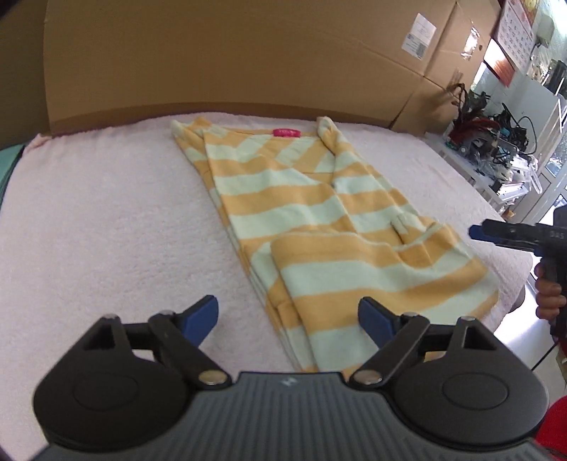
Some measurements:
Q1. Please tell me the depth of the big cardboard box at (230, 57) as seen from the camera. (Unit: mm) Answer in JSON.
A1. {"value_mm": 289}

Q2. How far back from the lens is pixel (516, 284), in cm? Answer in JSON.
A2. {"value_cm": 29.4}

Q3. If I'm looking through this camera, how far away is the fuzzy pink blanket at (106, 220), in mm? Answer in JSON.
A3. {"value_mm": 187}

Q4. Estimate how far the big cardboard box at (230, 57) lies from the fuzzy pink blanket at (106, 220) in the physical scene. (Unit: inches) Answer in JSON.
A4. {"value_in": 10.3}

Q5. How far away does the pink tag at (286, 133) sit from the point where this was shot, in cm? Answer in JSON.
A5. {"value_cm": 35.1}

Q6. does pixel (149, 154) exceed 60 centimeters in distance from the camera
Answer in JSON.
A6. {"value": false}

